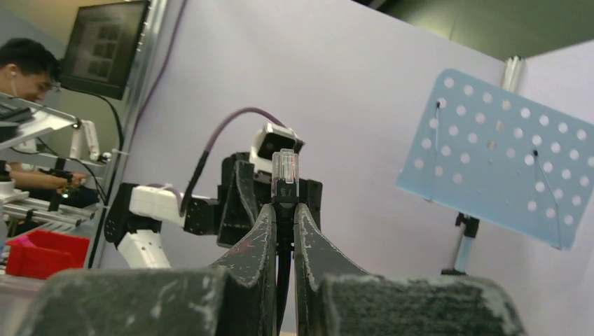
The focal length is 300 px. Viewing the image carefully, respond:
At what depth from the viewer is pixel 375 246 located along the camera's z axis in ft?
2.95

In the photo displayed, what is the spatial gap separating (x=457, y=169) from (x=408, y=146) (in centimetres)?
29.4

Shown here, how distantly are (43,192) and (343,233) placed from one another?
1.20 meters

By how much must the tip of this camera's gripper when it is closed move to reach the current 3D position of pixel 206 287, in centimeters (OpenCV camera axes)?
(-0.6, -0.8, -11.6)

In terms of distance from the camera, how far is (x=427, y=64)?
2.845 ft

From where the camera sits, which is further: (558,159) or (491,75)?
(491,75)

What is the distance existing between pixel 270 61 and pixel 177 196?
1.461 ft

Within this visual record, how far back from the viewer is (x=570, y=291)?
66.1 centimetres

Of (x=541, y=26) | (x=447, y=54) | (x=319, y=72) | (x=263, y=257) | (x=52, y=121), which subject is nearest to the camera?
(x=263, y=257)

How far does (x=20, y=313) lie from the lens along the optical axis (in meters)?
0.61

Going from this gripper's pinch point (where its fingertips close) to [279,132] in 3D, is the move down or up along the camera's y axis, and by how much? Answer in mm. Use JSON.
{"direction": "up", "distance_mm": 67}

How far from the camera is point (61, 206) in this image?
3.771ft

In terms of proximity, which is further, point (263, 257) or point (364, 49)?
point (364, 49)

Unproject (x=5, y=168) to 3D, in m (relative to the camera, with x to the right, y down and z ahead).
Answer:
(-1.131, -0.007, 1.163)

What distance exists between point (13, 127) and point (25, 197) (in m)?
0.86

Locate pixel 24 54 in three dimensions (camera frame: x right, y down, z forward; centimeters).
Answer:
(-116.3, -49.2, 128.0)

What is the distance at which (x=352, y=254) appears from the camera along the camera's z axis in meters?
0.89

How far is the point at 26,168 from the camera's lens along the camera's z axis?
118.7cm

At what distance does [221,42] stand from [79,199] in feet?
2.87

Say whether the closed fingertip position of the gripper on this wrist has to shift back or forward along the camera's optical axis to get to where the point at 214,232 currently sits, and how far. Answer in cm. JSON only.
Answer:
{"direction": "forward", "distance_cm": 29.8}

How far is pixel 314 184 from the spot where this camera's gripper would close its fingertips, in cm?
24.0

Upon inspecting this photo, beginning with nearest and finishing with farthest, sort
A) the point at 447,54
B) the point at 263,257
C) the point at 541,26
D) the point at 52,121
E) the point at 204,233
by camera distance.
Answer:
the point at 263,257, the point at 204,233, the point at 52,121, the point at 447,54, the point at 541,26

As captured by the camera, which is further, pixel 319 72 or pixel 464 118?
pixel 319 72

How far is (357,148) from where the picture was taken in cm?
85.6

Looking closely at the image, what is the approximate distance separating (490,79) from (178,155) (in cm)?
92.9

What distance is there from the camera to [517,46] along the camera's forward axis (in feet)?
6.01

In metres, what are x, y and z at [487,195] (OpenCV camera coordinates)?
(0.380, 0.051, 0.599)
